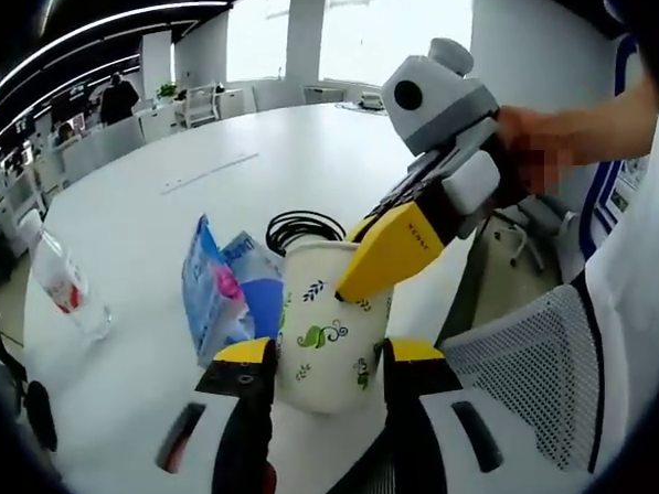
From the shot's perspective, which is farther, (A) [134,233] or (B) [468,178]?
(A) [134,233]

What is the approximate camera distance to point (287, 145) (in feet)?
2.128

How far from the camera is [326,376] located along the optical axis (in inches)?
3.66

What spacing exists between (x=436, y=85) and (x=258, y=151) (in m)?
0.580

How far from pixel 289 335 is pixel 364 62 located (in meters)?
2.782

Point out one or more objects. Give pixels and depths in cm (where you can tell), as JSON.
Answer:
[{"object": "white tabletop", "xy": [168, 229], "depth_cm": 32.4}, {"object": "blue packet", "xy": [224, 290], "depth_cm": 15.7}, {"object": "clear plastic bottle", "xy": [66, 285]}, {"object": "coiled black cable", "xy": [303, 227]}, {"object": "paper cup", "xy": [331, 329], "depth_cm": 9.7}]

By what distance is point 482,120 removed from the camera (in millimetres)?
100

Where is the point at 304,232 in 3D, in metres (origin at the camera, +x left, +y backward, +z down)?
(0.037, -0.343, -0.022)

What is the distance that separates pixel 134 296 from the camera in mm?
223

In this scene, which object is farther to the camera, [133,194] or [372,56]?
[372,56]

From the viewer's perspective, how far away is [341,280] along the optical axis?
0.320 ft

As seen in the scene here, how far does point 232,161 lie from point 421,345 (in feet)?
1.955

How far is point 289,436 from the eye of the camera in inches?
5.76

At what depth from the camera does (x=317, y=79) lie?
2340mm

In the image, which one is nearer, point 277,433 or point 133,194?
point 277,433

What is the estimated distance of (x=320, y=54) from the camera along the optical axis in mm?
2106

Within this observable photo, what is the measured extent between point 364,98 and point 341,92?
1079 mm

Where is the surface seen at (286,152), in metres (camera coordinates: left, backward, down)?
(0.119, -0.597, -0.259)
